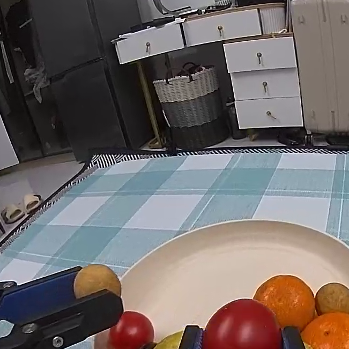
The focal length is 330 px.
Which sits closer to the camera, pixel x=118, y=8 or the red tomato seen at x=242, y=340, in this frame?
red tomato seen at x=242, y=340
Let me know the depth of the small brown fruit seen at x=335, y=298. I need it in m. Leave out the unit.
0.168
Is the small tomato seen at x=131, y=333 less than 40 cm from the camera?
Yes
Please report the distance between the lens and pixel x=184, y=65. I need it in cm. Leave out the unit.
212.0
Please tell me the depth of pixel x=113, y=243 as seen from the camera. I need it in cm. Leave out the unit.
35.8
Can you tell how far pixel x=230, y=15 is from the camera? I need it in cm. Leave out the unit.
147.7
